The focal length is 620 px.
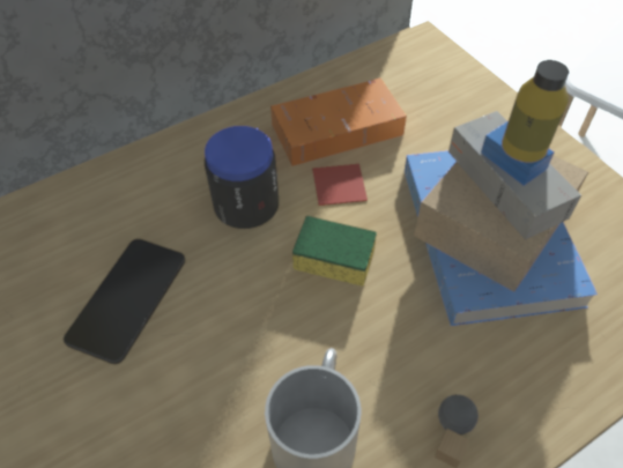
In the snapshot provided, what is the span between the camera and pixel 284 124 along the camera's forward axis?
85.2 cm

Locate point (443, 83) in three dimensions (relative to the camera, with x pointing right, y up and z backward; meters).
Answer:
(0.201, 0.229, -0.955)

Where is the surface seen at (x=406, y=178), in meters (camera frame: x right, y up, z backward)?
(0.128, 0.075, -0.839)

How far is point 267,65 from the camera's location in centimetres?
100.2

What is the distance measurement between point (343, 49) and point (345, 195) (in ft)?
1.201

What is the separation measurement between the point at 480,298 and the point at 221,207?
1.062 feet

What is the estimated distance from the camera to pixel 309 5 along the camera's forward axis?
965 mm

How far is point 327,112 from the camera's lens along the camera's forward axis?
865 millimetres

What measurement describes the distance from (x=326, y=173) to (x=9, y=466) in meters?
0.498

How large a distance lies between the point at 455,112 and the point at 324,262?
349 millimetres

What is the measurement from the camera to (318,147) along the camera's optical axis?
0.844 meters

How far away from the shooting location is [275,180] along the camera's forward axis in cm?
76.0

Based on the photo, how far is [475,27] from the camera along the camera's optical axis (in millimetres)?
2472

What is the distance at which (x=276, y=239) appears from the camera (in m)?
0.781

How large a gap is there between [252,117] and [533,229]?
0.445m

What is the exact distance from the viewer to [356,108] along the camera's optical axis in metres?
0.870

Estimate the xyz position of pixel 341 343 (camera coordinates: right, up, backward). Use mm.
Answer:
(34, -123, -693)
